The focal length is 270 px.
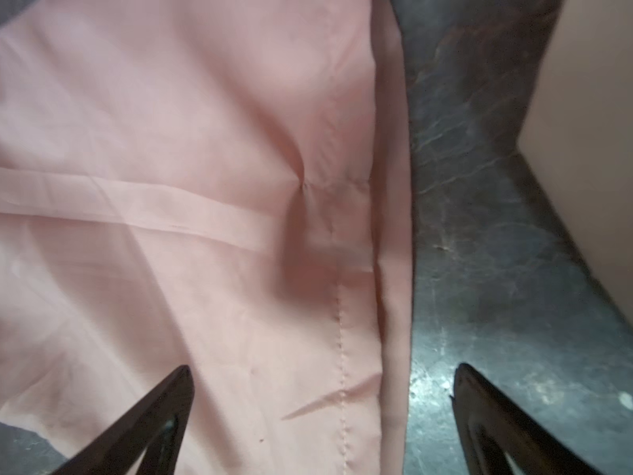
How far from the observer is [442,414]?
12.4 cm

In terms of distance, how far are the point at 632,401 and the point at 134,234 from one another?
9.15 inches

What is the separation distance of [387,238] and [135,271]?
0.471ft

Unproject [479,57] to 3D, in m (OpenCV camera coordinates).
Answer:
(0.066, -0.068, 0.105)

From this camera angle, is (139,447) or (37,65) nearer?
(139,447)

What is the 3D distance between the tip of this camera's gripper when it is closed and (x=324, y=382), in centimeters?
4.1

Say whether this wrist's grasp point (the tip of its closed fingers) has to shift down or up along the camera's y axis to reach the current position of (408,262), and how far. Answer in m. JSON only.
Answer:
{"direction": "up", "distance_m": 0.038}

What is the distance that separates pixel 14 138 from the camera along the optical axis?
160 millimetres

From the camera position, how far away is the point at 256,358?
14.4cm

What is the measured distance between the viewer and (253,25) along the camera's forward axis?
0.113 metres

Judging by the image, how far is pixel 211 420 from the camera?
6.35 inches

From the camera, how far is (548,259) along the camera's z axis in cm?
10.3

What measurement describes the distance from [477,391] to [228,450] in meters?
0.151

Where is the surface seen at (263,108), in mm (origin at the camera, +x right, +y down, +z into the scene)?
(-23, -54, 117)

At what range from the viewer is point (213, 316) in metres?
0.147

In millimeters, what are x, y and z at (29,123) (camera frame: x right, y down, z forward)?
(-168, -63, 155)

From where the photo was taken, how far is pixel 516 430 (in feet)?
0.218

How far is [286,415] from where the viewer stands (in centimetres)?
14.1

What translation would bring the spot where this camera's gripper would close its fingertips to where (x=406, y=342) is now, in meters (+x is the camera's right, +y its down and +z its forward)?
(0.043, -0.001, 0.032)

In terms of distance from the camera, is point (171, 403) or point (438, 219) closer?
point (171, 403)

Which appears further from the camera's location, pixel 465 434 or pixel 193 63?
pixel 193 63

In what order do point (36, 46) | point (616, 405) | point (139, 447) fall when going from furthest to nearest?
point (36, 46) > point (616, 405) > point (139, 447)

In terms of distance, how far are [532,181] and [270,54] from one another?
118 millimetres

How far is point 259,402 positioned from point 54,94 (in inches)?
7.71

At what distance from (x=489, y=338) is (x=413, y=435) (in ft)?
0.192

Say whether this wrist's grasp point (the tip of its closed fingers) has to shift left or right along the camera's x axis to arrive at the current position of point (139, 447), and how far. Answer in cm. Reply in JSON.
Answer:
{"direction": "left", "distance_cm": 4.6}

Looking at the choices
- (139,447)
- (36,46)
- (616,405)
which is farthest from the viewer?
(36,46)
